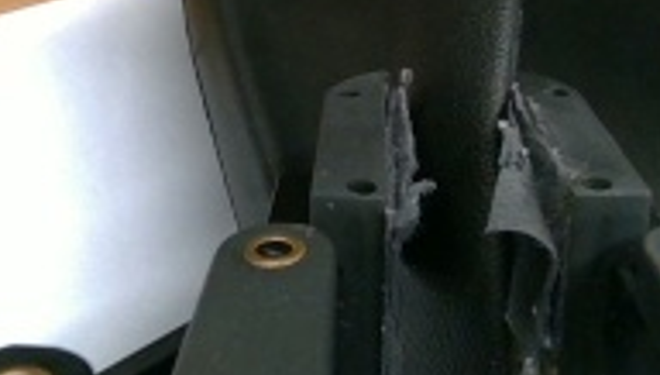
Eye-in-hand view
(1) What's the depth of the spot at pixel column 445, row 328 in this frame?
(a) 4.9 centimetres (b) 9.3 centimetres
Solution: (b) 9.3 centimetres
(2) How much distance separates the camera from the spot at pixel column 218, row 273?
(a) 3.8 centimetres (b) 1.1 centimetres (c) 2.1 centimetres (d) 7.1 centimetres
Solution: (d) 7.1 centimetres
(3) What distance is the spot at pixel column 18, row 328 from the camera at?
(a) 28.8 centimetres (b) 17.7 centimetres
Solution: (b) 17.7 centimetres
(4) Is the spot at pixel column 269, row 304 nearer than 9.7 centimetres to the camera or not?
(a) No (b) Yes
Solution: (b) Yes
